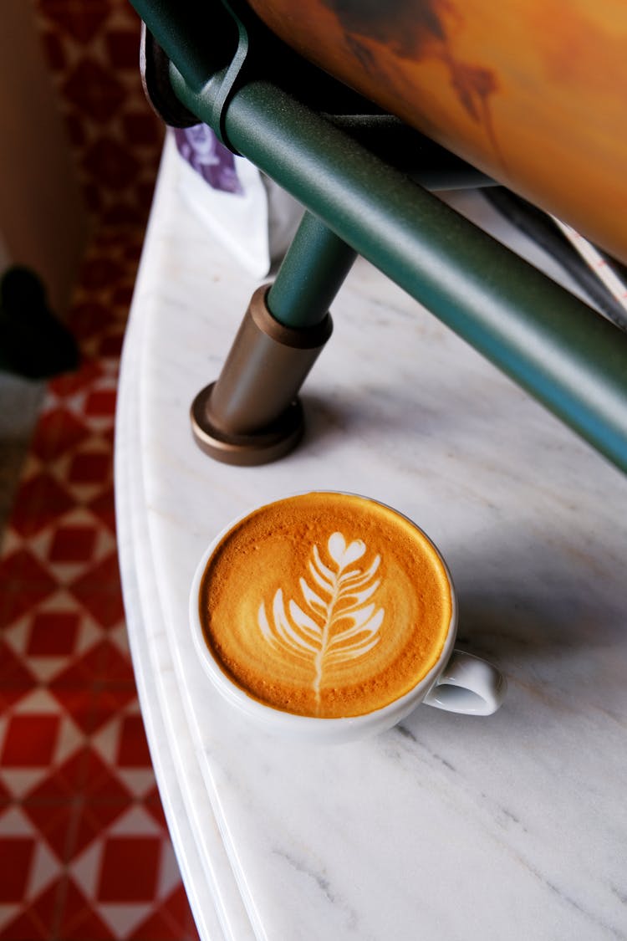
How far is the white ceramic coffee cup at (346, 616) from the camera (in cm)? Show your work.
Endpoints: (204, 668), (496, 670)
Actual span ≈ 9.4 cm
Span in pixels = √((496 − 204)² + (670 − 668)²) = 292 px
Focal length ≈ 780 px
Depth = focal length × actual span ÷ span in pixels = 780 × 9.4 ÷ 292 = 25.1 cm
